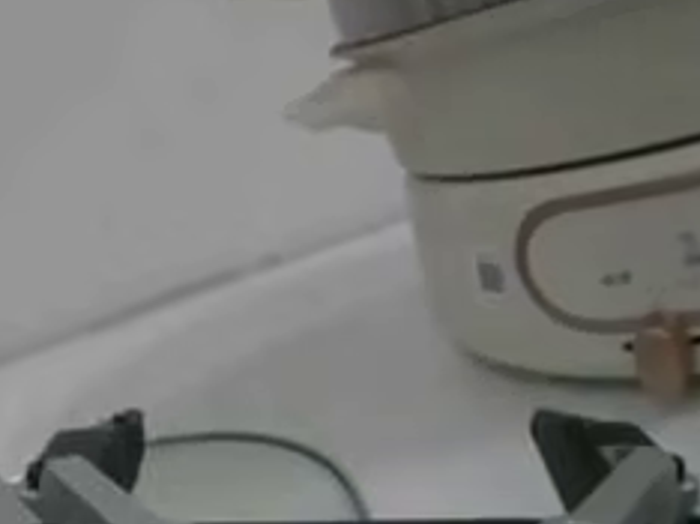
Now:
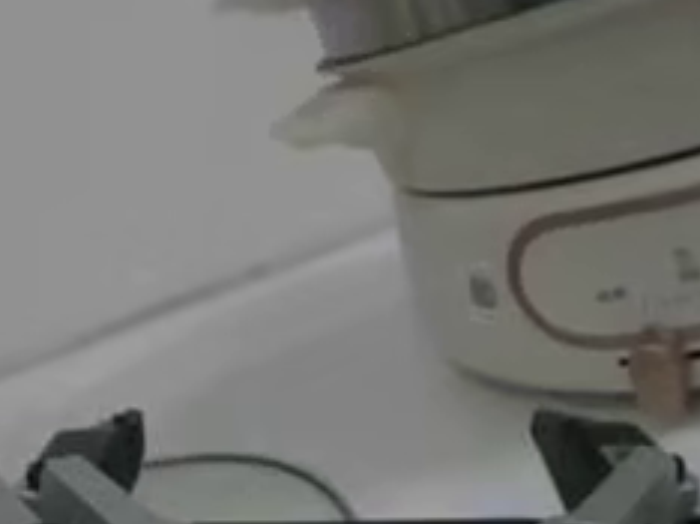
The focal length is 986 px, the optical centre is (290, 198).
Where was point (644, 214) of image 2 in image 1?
[653, 198]
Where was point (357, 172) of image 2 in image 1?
[370, 158]
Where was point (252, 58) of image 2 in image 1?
[269, 45]
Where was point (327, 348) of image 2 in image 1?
[337, 332]
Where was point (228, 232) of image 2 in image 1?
[241, 218]
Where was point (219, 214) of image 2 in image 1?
[233, 200]
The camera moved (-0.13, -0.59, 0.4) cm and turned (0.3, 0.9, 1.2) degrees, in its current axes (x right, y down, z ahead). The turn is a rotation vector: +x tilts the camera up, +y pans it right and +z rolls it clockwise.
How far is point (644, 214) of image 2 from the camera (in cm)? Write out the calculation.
In image 1: (653, 198)
Lens distortion: small
Without the rotation = (653, 198) rotated by (-0.3, -0.9, -1.2) degrees = (635, 196)
Disparity in y = 196 - 214 = -18 px
Pixels from centre = 196 - 198 = -2 px
Depth = (focal length · move down - pixels from centre · move ahead) / disparity = (986 · (-0.59) - (-2) · 0.4) / (-18) = (-581.74 - (-0.8)) / (-18) = -580.94 / (-18) = 32.3 cm
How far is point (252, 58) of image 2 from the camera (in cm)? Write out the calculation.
In image 1: (269, 45)
Lens distortion: small
Without the rotation = (269, 45) rotated by (-0.3, -0.9, -1.2) degrees = (250, 51)
Disparity in y = 51 - 58 = -7 px, too small to triangulate
Depth ≈ 74.1 cm
